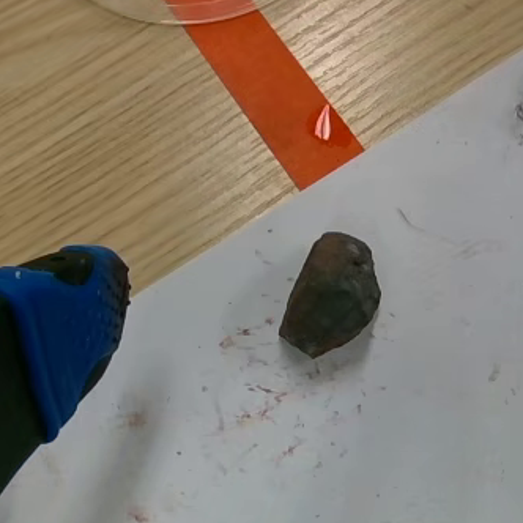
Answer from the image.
Width of the brown mineral seen at (x=336, y=292) please. (in cm) Just the number.
1.9
depth of the brown mineral seen at (x=336, y=292)
(in cm) Just the number.
12.7
